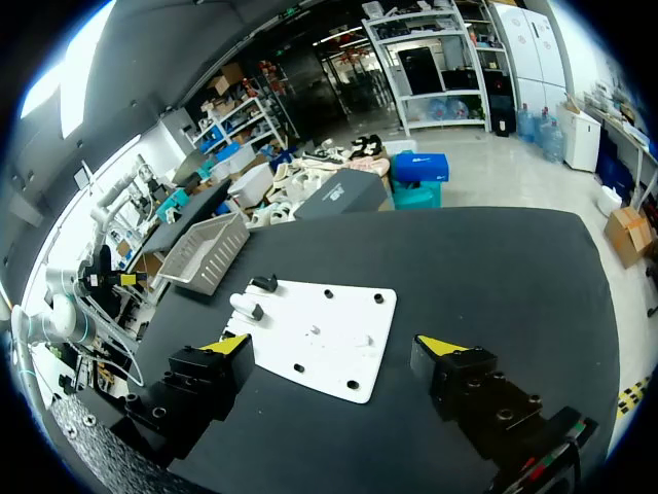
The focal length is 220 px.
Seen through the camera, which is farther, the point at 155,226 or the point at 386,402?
the point at 155,226

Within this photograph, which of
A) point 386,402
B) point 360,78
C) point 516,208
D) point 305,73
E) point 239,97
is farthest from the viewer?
point 305,73

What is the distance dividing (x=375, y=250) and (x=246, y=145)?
110.39 inches

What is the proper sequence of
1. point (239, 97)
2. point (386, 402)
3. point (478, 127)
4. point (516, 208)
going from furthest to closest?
1. point (239, 97)
2. point (478, 127)
3. point (516, 208)
4. point (386, 402)

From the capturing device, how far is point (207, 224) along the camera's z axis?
66.2cm

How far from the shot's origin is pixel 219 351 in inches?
3.19

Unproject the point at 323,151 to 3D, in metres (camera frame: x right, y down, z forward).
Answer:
(-0.063, -0.658, 1.226)

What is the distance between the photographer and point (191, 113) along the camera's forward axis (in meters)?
3.466

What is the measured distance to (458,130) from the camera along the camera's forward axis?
7.214ft

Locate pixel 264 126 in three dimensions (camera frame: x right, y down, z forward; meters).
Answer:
(-1.157, -2.225, 3.029)

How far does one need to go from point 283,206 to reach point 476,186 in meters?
1.523

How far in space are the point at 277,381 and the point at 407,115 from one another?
3266 millimetres

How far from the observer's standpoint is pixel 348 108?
3.527 meters

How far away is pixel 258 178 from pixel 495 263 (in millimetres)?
1858

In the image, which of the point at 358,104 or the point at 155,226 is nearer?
the point at 155,226

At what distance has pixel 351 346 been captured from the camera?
26.4 cm

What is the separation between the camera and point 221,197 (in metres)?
1.406

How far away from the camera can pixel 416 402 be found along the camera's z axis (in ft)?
0.623

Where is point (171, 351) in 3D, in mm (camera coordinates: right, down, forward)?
(-419, 240, 406)

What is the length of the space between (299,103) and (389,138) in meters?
2.084

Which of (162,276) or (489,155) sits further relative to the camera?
(489,155)

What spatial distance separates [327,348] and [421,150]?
8.286ft

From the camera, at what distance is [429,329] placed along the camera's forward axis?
24.2 centimetres
